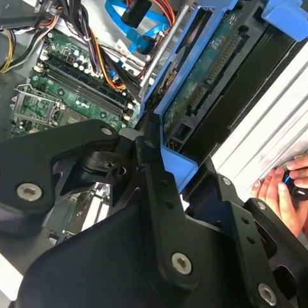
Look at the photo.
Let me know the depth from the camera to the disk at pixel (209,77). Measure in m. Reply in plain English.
The distance from the camera to the disk at pixel (209,77) is 0.113 metres.
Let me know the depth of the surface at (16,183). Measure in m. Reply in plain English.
The distance from the camera to the surface at (16,183) is 0.066 metres.
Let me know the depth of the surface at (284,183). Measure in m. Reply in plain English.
The distance from the camera to the surface at (284,183) is 0.435 metres.
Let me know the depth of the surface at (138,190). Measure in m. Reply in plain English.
The distance from the camera to the surface at (138,190) is 0.091 metres.
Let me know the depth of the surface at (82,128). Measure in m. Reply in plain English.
The distance from the camera to the surface at (82,128) is 0.102 metres.
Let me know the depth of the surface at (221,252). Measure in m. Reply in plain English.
The distance from the camera to the surface at (221,252) is 0.081 metres.
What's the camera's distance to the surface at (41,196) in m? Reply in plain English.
The estimated depth of the surface at (41,196) from the camera is 0.066 metres.
